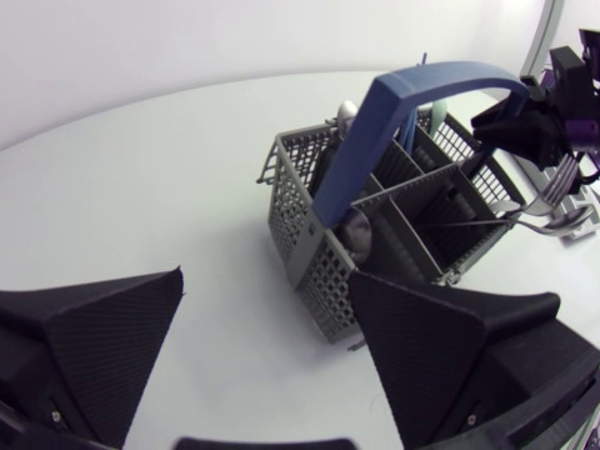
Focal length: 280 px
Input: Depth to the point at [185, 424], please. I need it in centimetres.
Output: 18 centimetres
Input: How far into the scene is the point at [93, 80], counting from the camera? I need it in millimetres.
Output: 356 millimetres
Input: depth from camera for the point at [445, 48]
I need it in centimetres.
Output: 71 centimetres
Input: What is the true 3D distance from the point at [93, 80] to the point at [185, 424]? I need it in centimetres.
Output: 54 centimetres
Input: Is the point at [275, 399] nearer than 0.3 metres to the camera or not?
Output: Yes
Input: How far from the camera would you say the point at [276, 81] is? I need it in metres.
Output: 0.52 metres
